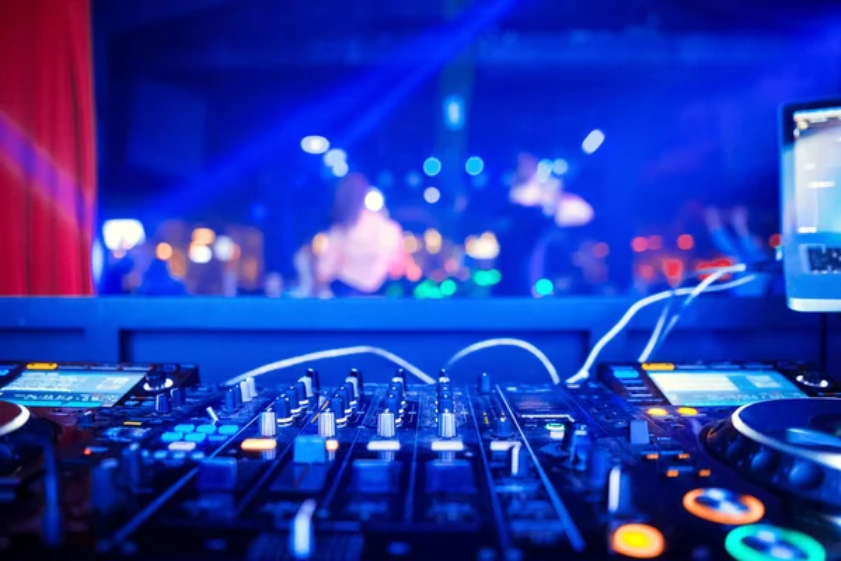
Which sits further from the lens, the illuminated button near (723, 507) or the digital screen near (723, 387)?
a) the digital screen
b) the illuminated button
a
How much distance lies between the digital screen near (723, 387) and the illuminated button near (723, 507), point to point?
a) 36.2 cm
b) 25.1 cm
c) 52.4 cm
b
I need the depth offset of the surface at (2, 70) relative to the surface at (784, 323), please.
a) 15.3 cm
b) 22.9 cm
c) 10.2 cm
a
How far from the camera would you say the surface at (810, 247) is?
a) 72.6 cm
b) 114.9 cm
a
Distance of the surface at (794, 145) from the lens?
a) 73.6 cm
b) 133.1 cm
a
